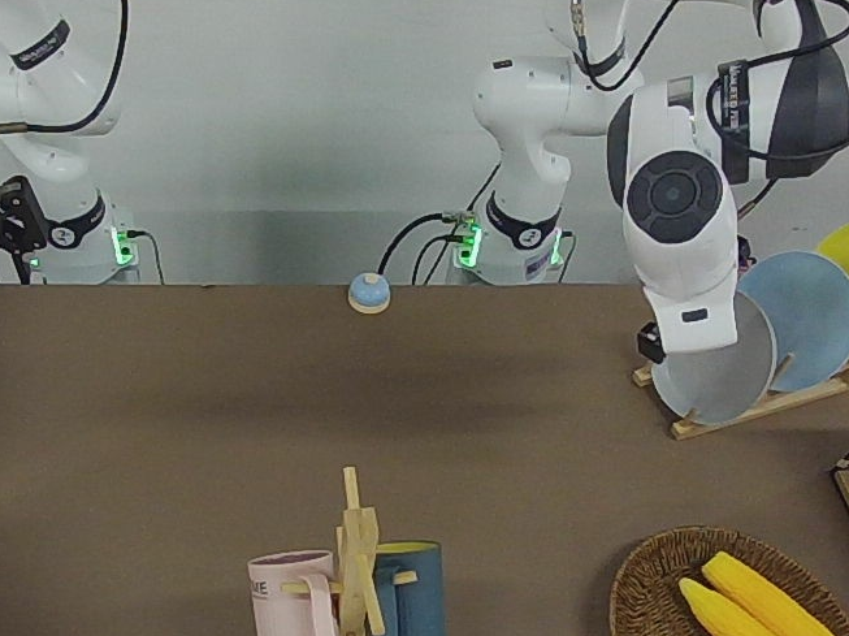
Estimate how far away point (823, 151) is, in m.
0.641
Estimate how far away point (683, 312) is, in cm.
75.1
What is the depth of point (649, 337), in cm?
85.8
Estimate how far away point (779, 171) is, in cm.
66.4
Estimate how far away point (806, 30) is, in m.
0.651
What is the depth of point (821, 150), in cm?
63.8
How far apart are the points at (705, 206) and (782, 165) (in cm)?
9.7
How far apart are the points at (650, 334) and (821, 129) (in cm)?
26.9
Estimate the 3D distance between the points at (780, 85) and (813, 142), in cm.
5.2
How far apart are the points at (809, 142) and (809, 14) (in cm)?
11.8
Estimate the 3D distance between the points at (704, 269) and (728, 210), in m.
0.060
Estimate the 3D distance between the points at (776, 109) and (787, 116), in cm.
0.9
